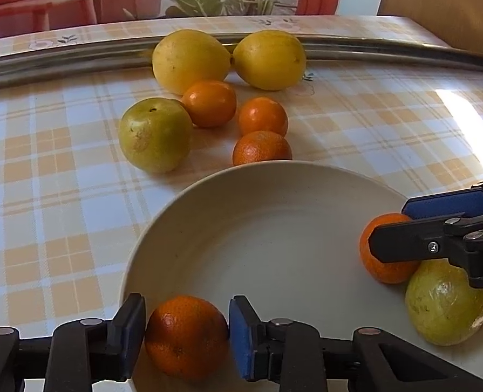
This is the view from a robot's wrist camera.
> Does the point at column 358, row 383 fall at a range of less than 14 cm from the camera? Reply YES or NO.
YES
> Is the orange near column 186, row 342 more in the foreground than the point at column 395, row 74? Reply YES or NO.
YES
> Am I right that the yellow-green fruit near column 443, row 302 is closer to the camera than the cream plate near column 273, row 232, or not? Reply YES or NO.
YES
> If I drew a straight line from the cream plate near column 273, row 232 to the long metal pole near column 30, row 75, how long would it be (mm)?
242 mm
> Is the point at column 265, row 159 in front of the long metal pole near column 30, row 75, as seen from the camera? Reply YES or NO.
YES
